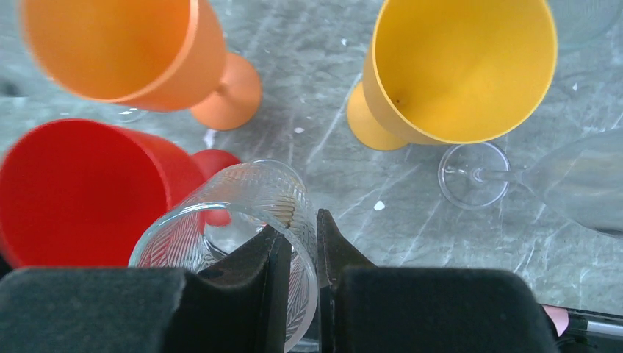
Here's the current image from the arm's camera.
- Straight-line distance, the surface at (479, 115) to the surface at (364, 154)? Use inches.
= 5.3
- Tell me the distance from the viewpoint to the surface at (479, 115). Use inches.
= 7.2
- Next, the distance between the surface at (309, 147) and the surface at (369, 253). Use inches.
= 4.7
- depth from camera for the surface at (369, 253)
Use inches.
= 12.2
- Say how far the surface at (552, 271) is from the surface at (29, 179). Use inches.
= 16.1
